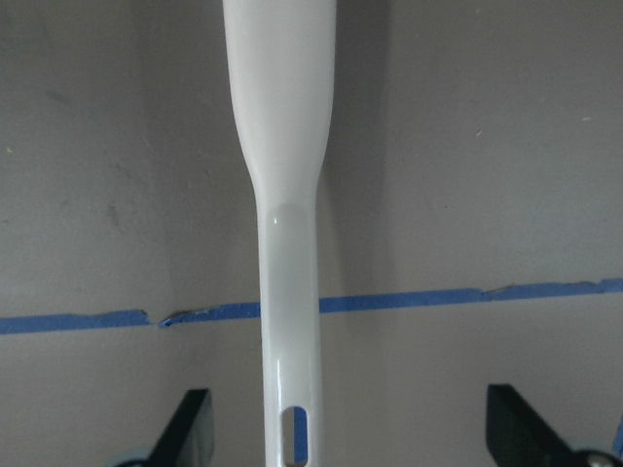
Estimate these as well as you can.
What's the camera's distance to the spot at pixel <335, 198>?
Approximately 9.2 in.
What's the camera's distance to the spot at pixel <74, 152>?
Approximately 8.3 in.
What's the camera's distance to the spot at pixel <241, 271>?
Approximately 9.6 in.
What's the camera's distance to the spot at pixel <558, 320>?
Approximately 11.2 in.
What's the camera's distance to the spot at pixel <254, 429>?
Approximately 11.2 in.
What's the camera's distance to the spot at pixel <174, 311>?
Approximately 9.7 in.
